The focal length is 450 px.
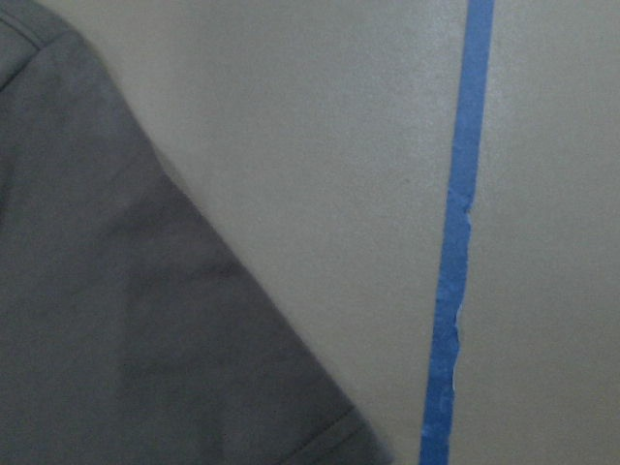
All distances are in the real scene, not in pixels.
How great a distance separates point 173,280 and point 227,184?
0.135 feet

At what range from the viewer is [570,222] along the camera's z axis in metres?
0.160

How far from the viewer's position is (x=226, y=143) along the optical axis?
0.573 ft

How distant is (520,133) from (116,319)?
164mm

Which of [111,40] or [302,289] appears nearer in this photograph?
[302,289]

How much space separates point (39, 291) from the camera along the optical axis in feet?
0.557

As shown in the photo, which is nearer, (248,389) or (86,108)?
(248,389)

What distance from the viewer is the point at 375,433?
155 millimetres

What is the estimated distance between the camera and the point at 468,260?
0.527ft

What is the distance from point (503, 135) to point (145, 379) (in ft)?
0.520

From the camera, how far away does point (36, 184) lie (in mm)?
178

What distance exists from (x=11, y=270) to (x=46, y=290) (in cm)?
1.7

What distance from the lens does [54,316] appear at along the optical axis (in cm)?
16.8

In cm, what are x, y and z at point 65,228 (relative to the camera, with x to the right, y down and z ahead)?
(-9.5, -0.1, 17.3)

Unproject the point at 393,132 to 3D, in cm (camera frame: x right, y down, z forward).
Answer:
(3.1, -3.7, 17.0)

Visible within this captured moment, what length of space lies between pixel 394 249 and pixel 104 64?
0.139 m

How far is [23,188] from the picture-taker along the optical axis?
179 millimetres

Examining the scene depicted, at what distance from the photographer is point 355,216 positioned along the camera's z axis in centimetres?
16.7

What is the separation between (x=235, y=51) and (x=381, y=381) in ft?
0.453

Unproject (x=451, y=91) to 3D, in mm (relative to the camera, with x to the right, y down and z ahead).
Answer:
(53, -53, 170)
